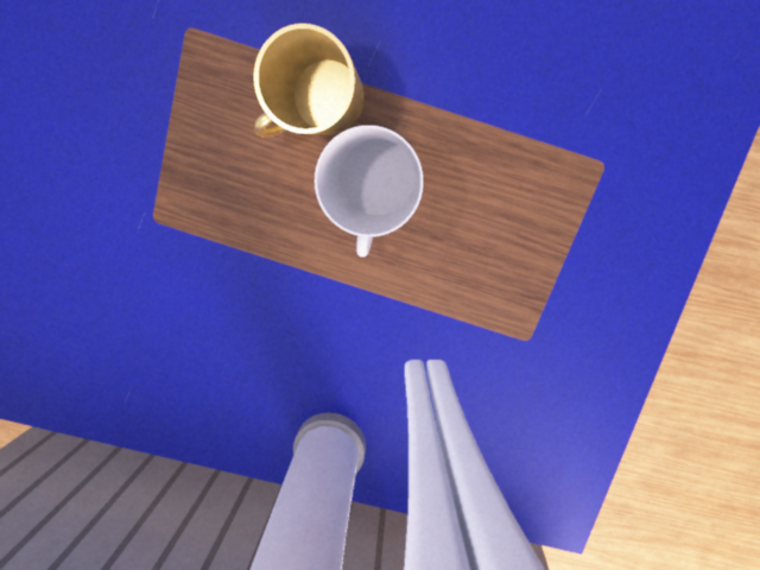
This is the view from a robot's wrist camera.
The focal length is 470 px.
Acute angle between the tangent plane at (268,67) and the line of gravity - 2°
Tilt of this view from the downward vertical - 16°
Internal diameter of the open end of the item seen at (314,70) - 77 mm
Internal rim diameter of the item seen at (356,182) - 92 mm
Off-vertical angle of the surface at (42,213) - 90°
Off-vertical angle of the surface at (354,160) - 89°
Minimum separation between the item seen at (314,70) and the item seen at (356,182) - 9 mm
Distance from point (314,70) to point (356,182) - 121 mm
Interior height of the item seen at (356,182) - 104 mm
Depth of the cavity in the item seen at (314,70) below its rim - 109 mm
